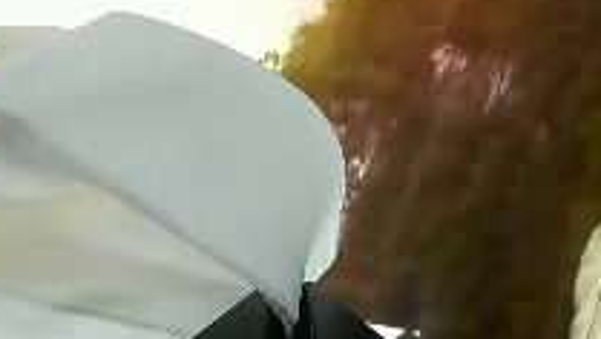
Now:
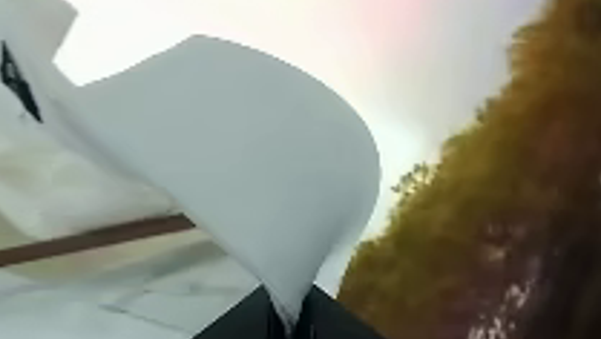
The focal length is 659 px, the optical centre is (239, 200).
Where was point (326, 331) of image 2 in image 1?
on the gripper
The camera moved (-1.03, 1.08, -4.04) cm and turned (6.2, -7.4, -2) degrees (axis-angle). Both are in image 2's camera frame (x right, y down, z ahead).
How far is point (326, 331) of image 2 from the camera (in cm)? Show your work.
Match in image 1: it moves with the camera, so can't triangulate
Depth by eye ≈ 13.9 cm
